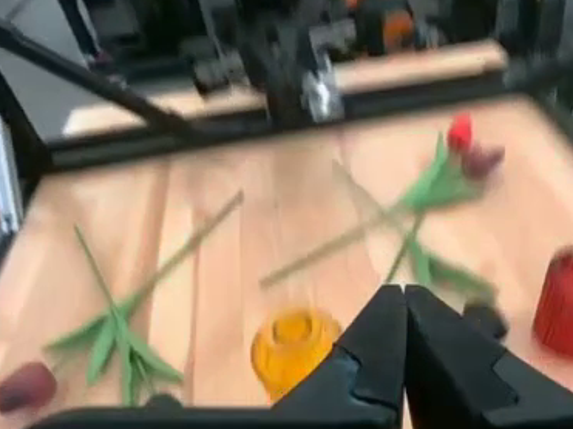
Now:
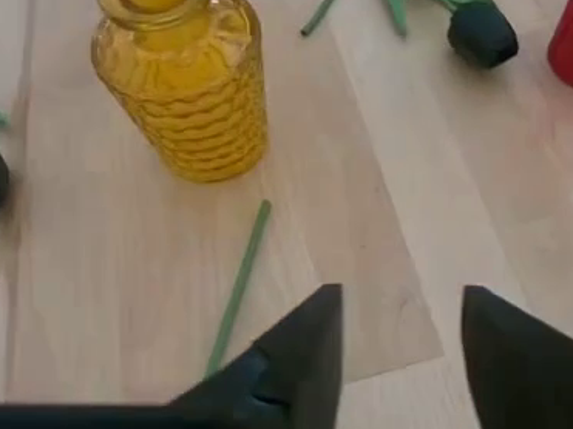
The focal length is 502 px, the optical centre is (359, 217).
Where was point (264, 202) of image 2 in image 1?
out of view
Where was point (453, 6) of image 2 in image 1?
[465, 298]
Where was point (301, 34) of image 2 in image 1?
hidden
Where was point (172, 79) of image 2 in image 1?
[297, 377]
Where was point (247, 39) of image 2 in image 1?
hidden
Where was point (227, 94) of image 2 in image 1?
hidden
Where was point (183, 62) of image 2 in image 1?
[304, 369]
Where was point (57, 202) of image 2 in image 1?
out of view
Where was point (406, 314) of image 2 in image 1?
out of view
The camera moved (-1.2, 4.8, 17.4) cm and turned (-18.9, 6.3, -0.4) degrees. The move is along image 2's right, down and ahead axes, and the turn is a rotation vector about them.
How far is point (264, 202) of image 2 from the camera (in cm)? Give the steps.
In image 1: out of view, so can't triangulate
Depth ≈ 26.2 cm
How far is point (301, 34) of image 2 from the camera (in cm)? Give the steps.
In image 1: hidden, so can't triangulate
Depth ≈ 32.1 cm
